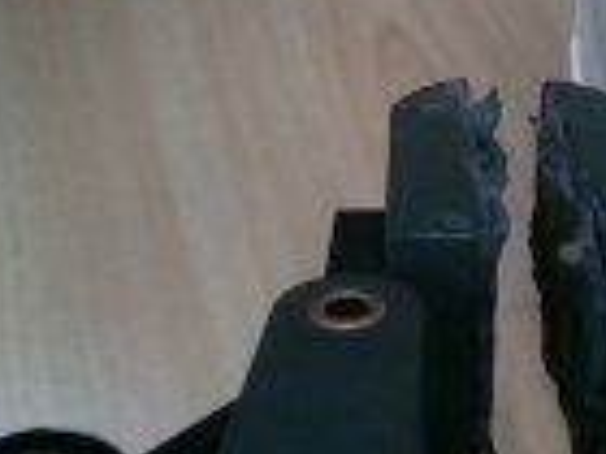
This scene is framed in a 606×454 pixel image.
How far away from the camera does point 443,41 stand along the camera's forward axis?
0.555 ft

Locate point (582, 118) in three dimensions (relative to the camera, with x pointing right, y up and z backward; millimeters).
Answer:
(28, 11, -91)

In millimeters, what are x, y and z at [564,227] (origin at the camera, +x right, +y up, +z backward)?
(25, 0, -86)

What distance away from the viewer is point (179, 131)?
0.581ft

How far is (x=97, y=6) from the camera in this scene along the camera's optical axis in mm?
196

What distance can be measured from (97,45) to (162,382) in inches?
2.83

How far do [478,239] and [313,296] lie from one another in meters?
0.015

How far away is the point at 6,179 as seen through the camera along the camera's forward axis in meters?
0.184

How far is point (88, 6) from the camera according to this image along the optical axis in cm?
19.6

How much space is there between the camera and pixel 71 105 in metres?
0.187

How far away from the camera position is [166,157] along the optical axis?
0.576 ft

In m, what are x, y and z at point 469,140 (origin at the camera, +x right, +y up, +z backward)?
(0.017, 0.009, -0.094)

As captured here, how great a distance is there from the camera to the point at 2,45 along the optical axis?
0.199 meters

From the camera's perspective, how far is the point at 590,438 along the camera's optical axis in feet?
0.264
